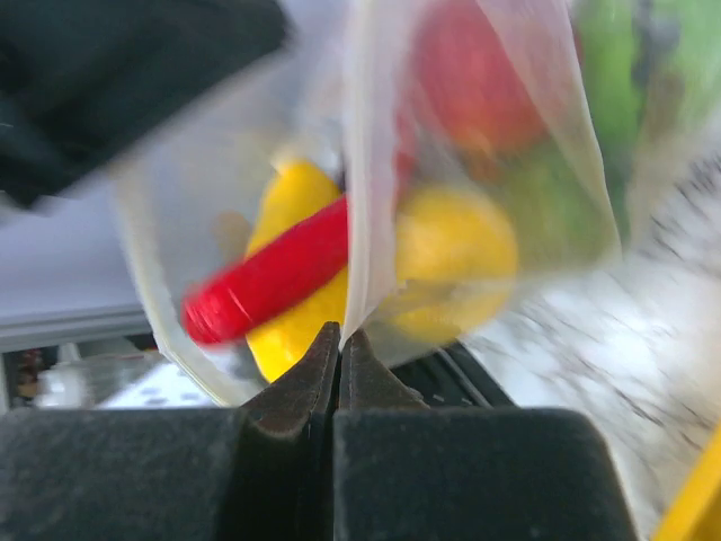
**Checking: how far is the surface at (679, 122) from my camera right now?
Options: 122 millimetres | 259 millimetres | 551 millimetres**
259 millimetres

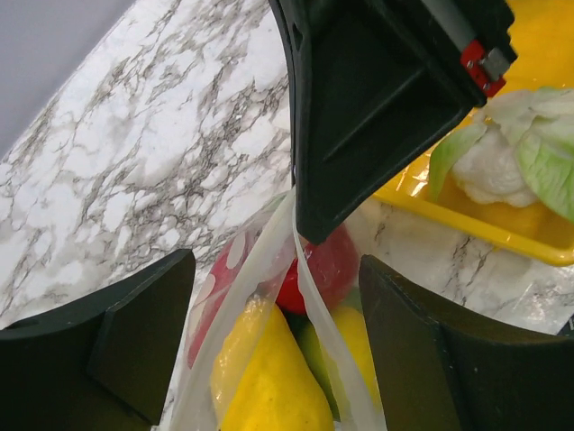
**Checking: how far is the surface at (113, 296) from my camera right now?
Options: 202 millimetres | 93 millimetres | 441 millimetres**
93 millimetres

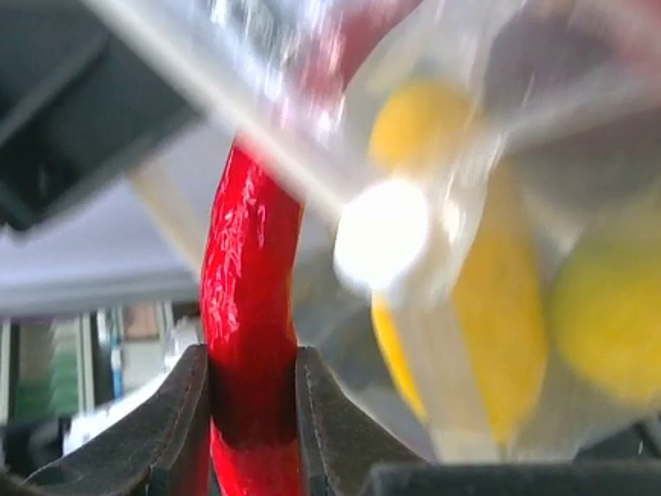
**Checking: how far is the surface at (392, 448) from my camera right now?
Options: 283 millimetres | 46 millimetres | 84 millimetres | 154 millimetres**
84 millimetres

